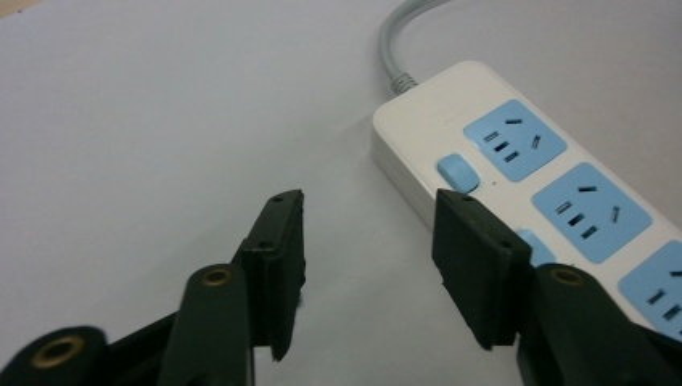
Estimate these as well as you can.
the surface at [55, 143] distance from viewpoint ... 20.6 cm
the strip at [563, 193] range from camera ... 14.4 cm
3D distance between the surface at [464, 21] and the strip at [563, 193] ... 15.0 cm
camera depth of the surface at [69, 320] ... 16.1 cm
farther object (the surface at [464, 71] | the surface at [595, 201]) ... the surface at [464, 71]
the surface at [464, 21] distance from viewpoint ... 23.7 cm
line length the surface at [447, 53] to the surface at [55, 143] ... 24.6 cm
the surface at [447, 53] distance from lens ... 22.3 cm
